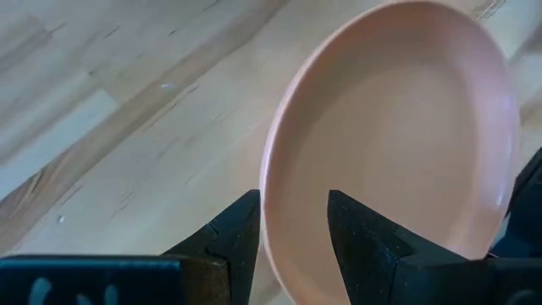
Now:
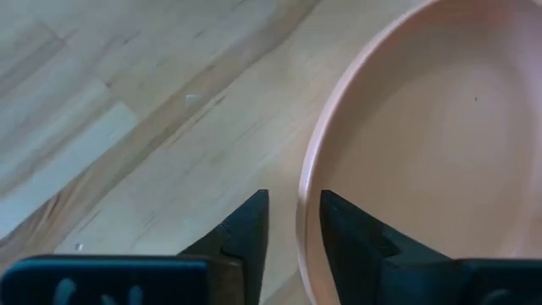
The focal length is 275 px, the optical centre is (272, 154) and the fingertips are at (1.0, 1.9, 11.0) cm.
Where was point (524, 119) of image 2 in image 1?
[466, 118]
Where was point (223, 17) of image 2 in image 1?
[195, 17]
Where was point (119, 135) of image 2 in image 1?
[100, 118]
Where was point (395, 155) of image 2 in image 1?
[348, 146]
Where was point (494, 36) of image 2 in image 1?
[434, 44]
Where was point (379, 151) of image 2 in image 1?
[333, 142]
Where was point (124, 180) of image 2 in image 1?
[104, 160]
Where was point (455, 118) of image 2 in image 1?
[403, 114]
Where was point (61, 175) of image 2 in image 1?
[46, 152]
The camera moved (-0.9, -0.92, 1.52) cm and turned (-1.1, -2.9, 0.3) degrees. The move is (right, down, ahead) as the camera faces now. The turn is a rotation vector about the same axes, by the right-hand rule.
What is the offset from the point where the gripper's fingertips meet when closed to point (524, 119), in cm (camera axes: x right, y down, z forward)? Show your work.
Match in image 1: (466, 118)
Lens distortion: small
Without the rotation = (466, 118) rotated by (1.1, 2.9, -0.3) degrees = (488, 110)
Disparity in x = 488 − 524 = -36 px
Pixels from centre = 488 − 272 = 216 px
Depth = (focal length × move right − pixels from centre × move ahead) ÷ disparity = (275 × (-0.9) − 216 × 1.52) ÷ (-36) = (-247.5 − 328.32) ÷ (-36) = -575.82 ÷ (-36) = 16.0 cm
Right of the camera ≈ 14.9 cm
Down from the camera ≈ -2.0 cm
Offset = (right, down, depth) − fingertips = (14.9, -2.0, 16.0) − (1.0, 1.9, 11.0) = (13.9, -3.9, 5.0) cm
Would closing now pinch that exact spot? no
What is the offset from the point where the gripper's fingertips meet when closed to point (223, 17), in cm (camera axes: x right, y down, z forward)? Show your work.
Match in image 1: (195, 17)
Lens distortion: small
Without the rotation = (195, 17) rotated by (1.1, 2.9, -0.3) degrees = (208, 13)
Disparity in x = 208 − 223 = -15 px
Pixels from centre = 208 − 272 = -64 px
Depth = (focal length × move right − pixels from centre × move ahead) ÷ disparity = (275 × (-0.9) − (-64) × 1.52) ÷ (-15) = (-247.5 − (-97.28)) ÷ (-15) = -150.22 ÷ (-15) = 10.0 cm
Right of the camera = (x − centre x) × depth ÷ focal length = (223 − 272) × 10.0 ÷ 275 = -1.8 cm
Down from the camera = (y − centre y) × depth ÷ focal length = (17 − 154) × 10.0 ÷ 275 = -5.0 cm
Offset = (right, down, depth) − fingertips = (-1.8, -5.0, 10.0) − (1.0, 1.9, 11.0) = (-2.8, -6.9, -1.0) cm
Would closing now pinch that exact spot? no
